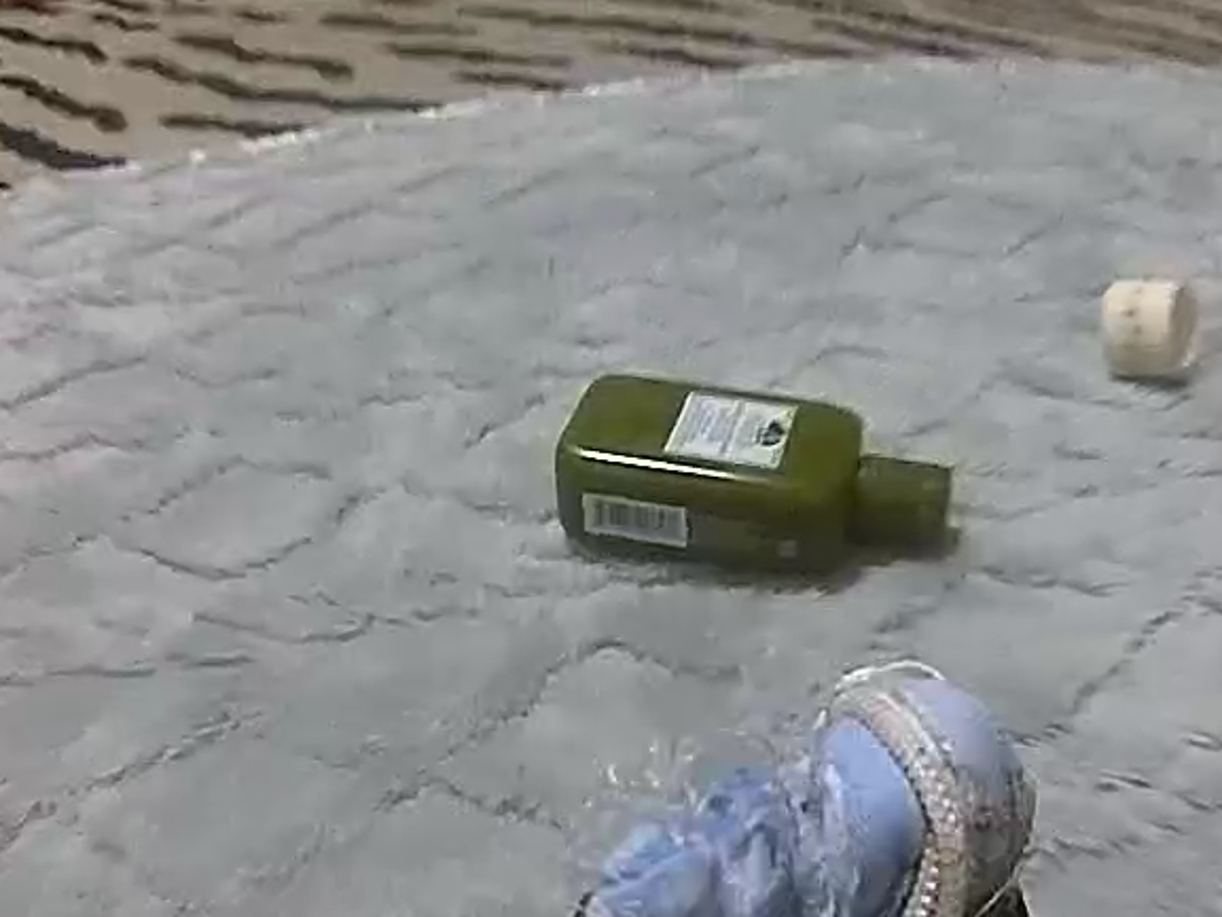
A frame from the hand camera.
Suppose a robot must pull the crumpled light-blue wad, not push it, so it ends up further off-centre in the image. Which side of the crumpled light-blue wad should the gripper hold, left or right? Answer: Right
For an observer way out past the dark green bottle near column 742, row 479 and the crumpled light-blue wad, facing the camera, which would be the foreground object, the crumpled light-blue wad or the dark green bottle near column 742, row 479? Answer: The dark green bottle
Under the convention that brightness falls off with distance from the lens in a depth image, which object shows up more brightly, the dark green bottle near column 742, row 479 or the crumpled light-blue wad? Answer: The crumpled light-blue wad
